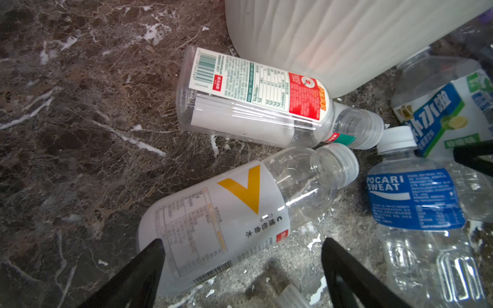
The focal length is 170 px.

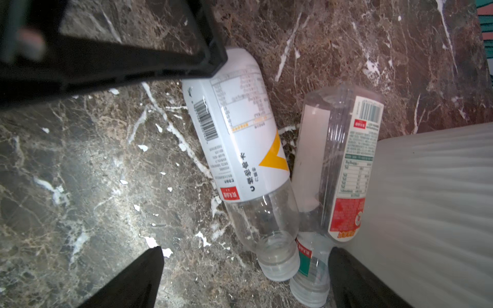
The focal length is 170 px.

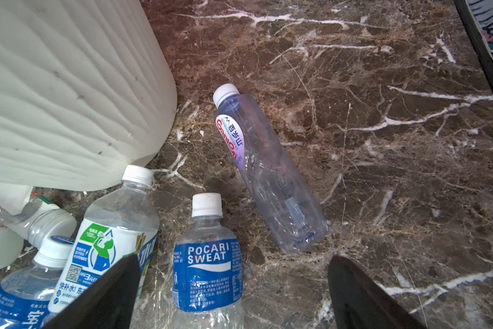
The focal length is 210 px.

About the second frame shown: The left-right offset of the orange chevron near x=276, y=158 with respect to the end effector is 1.0 inches right.
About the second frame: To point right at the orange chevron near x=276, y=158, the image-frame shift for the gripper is up.
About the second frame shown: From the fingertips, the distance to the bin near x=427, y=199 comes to 5.7 inches.
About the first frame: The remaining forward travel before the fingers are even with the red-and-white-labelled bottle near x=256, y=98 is 3.0 inches.
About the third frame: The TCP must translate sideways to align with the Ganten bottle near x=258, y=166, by 1.1 inches right.
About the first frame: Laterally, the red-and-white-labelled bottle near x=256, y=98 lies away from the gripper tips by 0.5 inches right.
